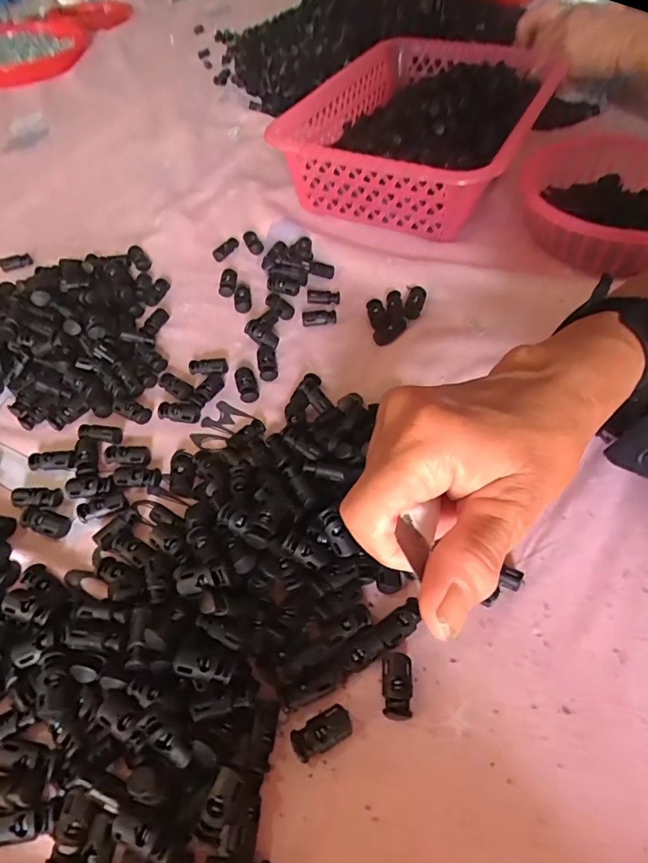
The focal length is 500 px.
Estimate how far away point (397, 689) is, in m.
0.231
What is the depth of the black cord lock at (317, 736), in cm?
22.5
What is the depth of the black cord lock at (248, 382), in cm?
35.7
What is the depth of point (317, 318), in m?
0.396
